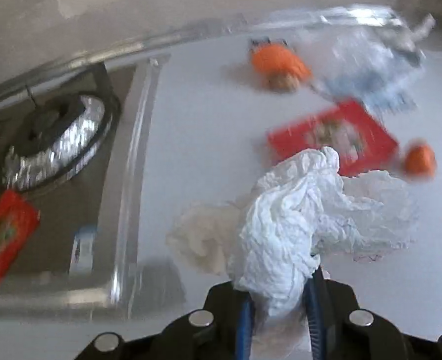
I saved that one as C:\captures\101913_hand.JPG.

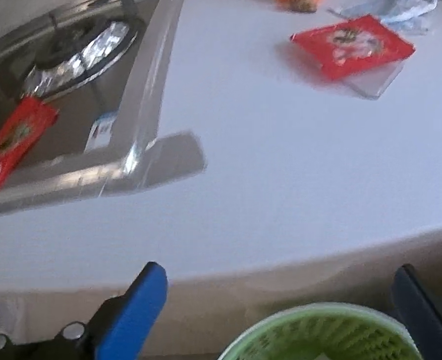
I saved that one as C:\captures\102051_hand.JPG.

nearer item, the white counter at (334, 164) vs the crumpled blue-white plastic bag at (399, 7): the white counter
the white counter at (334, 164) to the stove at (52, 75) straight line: 0.370 m
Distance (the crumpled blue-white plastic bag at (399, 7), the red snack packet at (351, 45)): 0.182 m
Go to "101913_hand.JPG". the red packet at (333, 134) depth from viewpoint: 0.298 m
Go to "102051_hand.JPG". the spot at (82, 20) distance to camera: 0.402 m
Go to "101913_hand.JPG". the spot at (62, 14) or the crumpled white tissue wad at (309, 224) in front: the crumpled white tissue wad at (309, 224)
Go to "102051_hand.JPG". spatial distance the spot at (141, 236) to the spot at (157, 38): 0.276 m
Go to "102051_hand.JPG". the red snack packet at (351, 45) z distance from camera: 0.272 m
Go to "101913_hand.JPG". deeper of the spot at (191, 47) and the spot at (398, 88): the spot at (191, 47)
